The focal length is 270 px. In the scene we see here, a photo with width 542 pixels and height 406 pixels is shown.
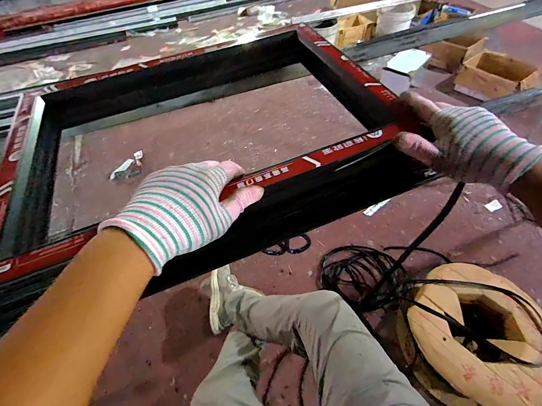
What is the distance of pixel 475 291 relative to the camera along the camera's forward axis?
39.06 inches

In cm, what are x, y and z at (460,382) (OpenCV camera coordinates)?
(57.3, 54.3, 80.4)

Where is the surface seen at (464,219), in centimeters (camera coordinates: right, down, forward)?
(100.6, 8.8, 138.3)

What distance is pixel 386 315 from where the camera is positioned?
1.12 metres

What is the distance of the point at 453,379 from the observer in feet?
2.68

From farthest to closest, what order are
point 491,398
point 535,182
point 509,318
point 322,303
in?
point 509,318
point 491,398
point 322,303
point 535,182

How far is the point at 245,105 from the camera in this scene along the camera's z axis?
2.04m

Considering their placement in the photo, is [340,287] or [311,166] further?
[340,287]

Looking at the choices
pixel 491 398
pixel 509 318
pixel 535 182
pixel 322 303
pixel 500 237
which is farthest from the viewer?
pixel 500 237

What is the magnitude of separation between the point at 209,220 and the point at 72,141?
7.645 ft

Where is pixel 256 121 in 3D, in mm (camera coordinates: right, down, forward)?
(-102, -610, 2073)

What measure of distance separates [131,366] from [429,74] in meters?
2.89

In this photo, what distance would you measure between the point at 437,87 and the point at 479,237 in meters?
1.58

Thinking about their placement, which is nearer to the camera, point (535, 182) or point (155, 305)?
point (535, 182)

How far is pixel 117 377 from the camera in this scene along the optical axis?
3.513 feet

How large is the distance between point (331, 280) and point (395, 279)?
27.7 cm

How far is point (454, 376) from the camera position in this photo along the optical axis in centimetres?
81.3

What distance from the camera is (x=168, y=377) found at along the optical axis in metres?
1.12

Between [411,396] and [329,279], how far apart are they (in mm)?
735

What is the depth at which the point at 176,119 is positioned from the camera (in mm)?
2406

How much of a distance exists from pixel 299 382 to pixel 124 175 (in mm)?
1595

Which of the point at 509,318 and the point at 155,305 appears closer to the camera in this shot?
the point at 509,318

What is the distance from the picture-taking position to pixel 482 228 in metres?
1.32
